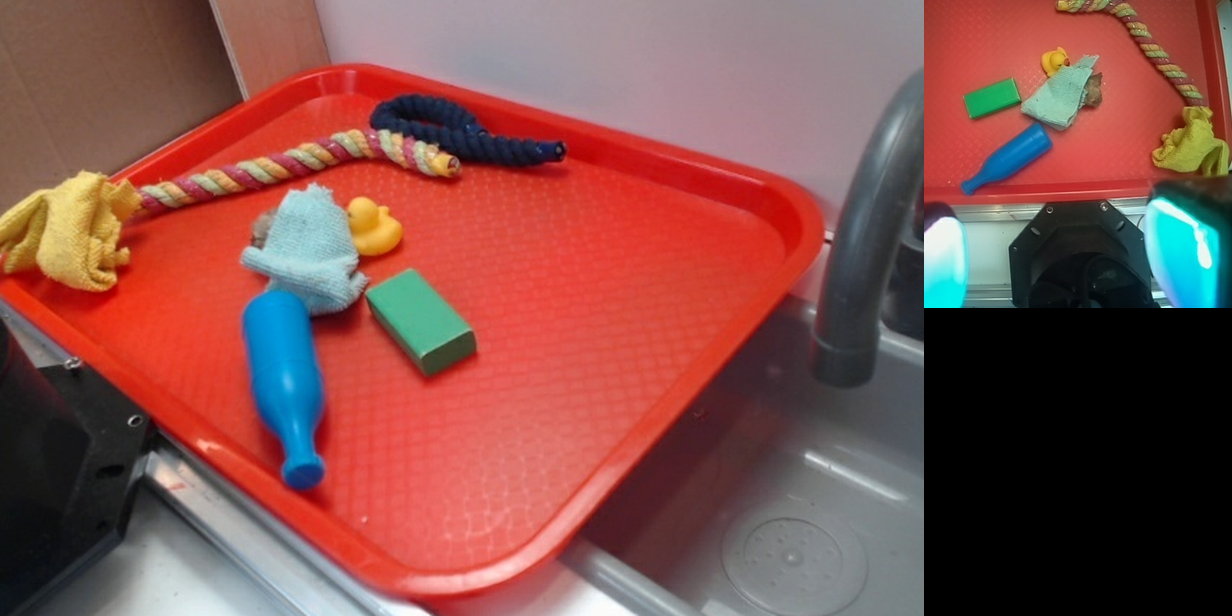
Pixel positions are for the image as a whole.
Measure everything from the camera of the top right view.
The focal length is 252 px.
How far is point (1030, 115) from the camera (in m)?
0.272
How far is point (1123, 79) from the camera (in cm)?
29.8
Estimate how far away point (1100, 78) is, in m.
0.282
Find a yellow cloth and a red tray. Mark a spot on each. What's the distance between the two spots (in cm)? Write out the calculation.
Yellow cloth: at (1192, 144), depth ≈ 23.8 cm
Red tray: at (926, 11), depth ≈ 30.4 cm
Gap across the image ≈ 33.6 cm
Depth gap = 30.4 - 23.8 = 6.6 cm
Total distance = sqrt(gap across the image^2 + depth gap^2) = sqrt(33.6^2 + 6.6^2) = 34.2 cm
